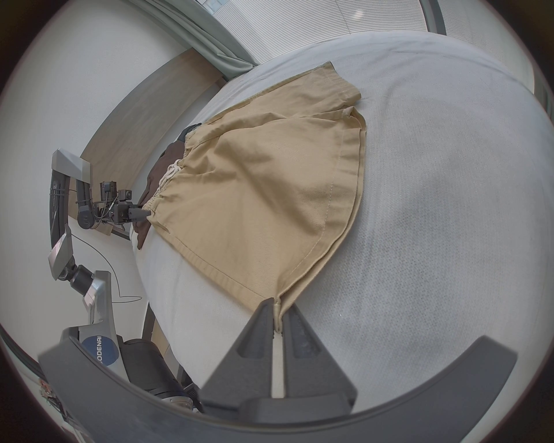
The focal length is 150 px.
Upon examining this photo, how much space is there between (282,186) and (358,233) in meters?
0.076

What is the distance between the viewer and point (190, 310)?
17.3 cm

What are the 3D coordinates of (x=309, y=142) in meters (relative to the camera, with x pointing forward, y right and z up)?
(0.150, 0.037, 0.088)

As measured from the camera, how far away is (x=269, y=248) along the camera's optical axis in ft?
0.439

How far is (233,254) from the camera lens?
153 millimetres

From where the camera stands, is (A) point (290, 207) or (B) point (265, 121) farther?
(B) point (265, 121)

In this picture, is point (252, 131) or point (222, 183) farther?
point (222, 183)

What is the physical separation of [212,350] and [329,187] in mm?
212

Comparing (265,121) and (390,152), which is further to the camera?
(265,121)

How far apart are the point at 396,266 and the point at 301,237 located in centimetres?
7.6

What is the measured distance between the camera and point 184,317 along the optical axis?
0.174m

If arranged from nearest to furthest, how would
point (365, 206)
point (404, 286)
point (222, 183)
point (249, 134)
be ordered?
point (404, 286) < point (365, 206) < point (249, 134) < point (222, 183)

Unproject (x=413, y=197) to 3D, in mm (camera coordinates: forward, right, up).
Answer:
(93, 111, 20)

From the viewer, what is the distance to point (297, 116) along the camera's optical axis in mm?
189

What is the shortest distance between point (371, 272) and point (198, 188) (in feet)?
0.911

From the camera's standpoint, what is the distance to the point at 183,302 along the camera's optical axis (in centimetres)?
18.5

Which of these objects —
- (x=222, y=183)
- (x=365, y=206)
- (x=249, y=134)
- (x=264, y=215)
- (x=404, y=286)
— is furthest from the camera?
(x=222, y=183)

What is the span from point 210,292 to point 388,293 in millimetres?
183

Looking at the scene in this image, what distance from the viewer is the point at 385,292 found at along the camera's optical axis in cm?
8.4

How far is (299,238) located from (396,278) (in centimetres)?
8.0

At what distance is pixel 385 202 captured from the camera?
0.105 m

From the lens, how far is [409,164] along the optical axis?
10.2cm

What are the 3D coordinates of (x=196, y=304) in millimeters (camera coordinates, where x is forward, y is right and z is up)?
(170, -105, -109)
